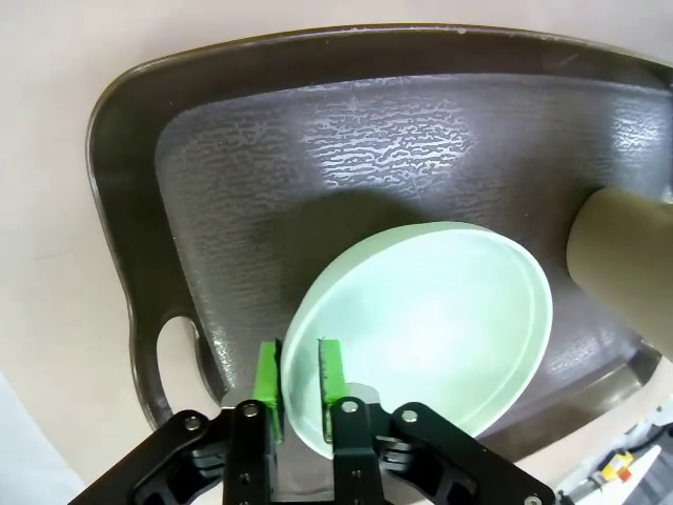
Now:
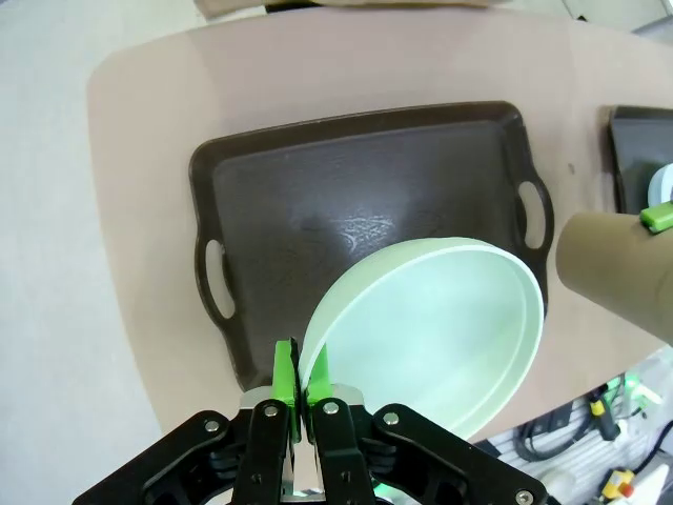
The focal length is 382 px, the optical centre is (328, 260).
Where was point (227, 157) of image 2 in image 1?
[194, 102]
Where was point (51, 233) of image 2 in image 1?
out of view
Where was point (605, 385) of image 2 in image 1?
hidden
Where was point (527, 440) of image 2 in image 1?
hidden
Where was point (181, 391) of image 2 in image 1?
out of view
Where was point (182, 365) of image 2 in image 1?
hidden
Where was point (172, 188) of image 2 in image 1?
[63, 187]
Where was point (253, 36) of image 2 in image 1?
out of view
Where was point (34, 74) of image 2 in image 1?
out of view
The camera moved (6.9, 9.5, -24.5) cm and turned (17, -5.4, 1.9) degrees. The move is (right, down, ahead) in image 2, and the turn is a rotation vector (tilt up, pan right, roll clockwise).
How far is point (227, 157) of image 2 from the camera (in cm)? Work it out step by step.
In image 1: (194, 102)
Lens distortion: too large to triangulate
Depth ≈ 39.5 cm
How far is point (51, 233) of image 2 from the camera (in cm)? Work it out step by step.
In image 1: out of view, so can't triangulate
Depth ≈ 115.7 cm
